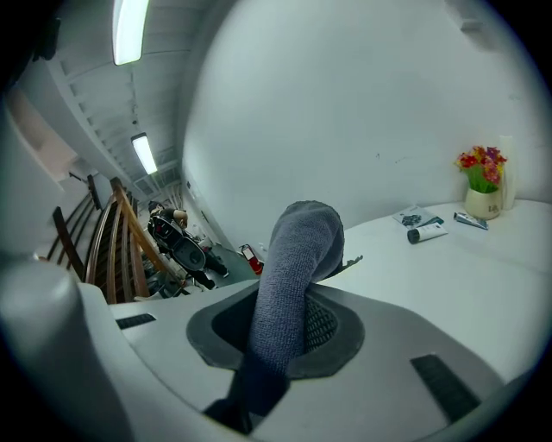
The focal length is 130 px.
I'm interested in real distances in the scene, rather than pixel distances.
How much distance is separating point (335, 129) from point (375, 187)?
0.884 feet

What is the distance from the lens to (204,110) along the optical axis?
2.844 feet

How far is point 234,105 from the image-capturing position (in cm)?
65.7

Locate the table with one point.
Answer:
(467, 275)

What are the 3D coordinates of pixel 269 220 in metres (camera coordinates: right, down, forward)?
(-0.072, 0.007, 1.063)

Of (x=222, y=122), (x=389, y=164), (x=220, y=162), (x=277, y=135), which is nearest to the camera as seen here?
(x=389, y=164)

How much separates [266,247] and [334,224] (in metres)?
1.32

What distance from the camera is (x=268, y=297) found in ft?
0.24

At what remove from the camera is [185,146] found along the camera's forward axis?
5.346 feet

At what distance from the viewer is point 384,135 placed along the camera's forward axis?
0.32m

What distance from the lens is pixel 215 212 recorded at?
2.03 m

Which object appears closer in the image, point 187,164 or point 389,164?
point 389,164

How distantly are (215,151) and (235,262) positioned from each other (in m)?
1.97

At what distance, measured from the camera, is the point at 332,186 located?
21.93 inches

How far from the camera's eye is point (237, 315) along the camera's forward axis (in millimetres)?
65

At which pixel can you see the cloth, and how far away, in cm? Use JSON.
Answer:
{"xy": [297, 260], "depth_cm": 8.3}

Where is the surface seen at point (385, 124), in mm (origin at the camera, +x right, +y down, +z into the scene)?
(351, -310, 296)

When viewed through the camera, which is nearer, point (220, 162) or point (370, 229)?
point (370, 229)

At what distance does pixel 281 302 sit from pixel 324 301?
0.082ft
